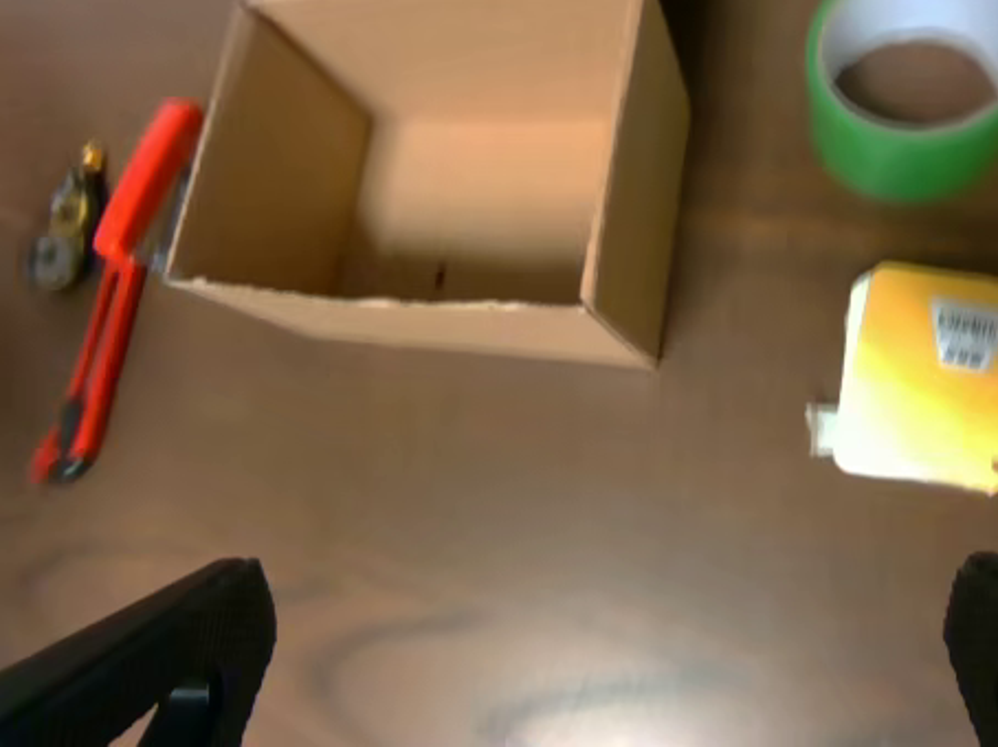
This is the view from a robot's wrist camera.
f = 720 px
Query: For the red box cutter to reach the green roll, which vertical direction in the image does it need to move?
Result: Up.
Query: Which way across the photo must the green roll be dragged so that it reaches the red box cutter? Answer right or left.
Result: Left.
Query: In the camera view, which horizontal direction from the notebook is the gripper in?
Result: Left.
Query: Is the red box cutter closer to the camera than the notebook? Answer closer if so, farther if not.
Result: Farther.
